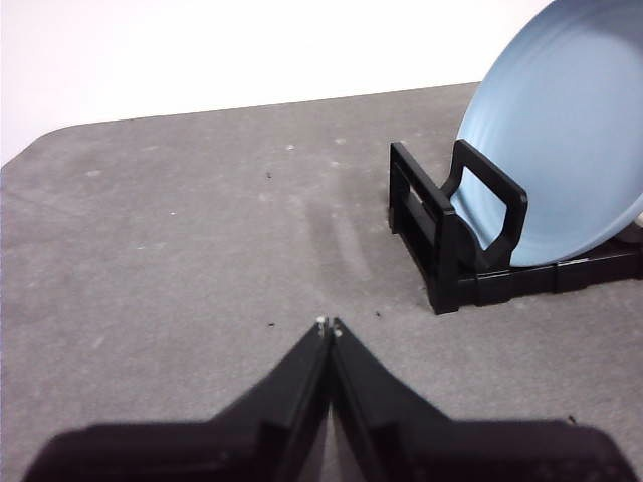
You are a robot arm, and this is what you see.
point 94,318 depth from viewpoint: 12.8 in
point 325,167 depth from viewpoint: 20.9 in
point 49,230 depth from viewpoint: 17.3 in
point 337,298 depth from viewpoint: 13.0 in
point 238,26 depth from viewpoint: 28.0 in
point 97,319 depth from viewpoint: 12.8 in
